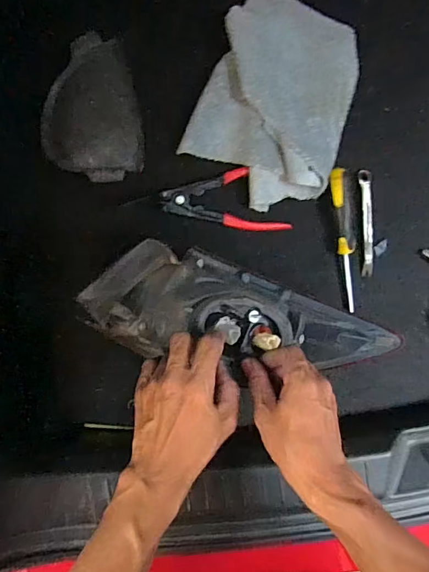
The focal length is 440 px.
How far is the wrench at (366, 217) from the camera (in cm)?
61.6
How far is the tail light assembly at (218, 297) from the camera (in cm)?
52.0
